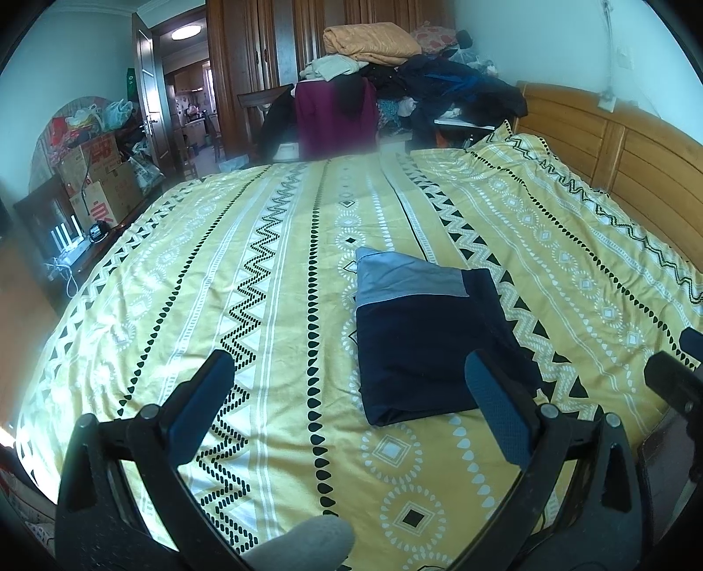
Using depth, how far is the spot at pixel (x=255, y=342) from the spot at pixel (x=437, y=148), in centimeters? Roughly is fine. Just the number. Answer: 128
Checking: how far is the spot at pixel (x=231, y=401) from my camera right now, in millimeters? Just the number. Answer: 321
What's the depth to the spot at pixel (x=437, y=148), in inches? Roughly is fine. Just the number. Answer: 48
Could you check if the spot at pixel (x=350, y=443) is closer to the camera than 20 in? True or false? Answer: true
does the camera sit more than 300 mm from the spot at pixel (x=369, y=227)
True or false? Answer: true
